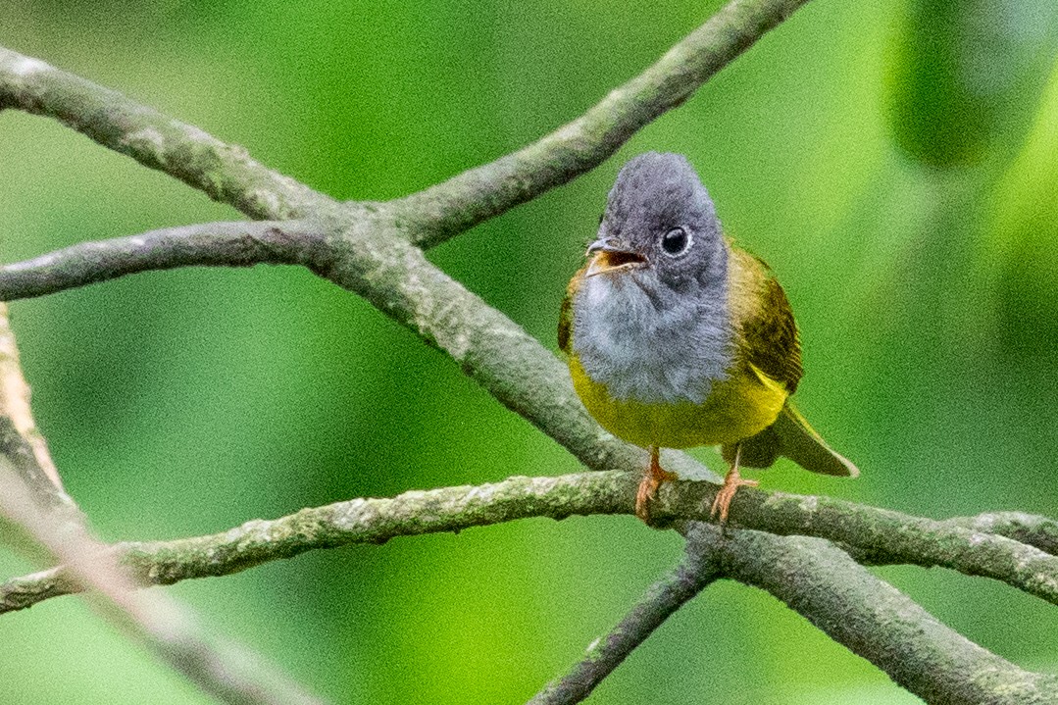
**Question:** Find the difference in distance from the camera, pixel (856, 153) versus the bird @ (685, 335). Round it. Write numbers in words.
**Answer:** Three inches

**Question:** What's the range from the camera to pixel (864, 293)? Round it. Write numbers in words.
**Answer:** Eighteen inches

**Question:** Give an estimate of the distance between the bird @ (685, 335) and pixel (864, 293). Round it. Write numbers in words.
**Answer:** Four inches

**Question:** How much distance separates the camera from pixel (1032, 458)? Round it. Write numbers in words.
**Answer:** Seventeen inches

